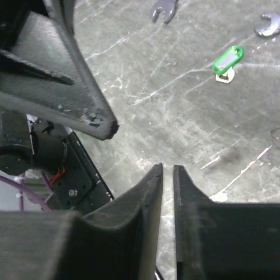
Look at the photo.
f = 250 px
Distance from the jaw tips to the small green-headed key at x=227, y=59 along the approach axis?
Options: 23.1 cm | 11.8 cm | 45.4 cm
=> 23.1 cm
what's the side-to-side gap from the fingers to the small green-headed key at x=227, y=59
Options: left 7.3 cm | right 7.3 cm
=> right 7.3 cm
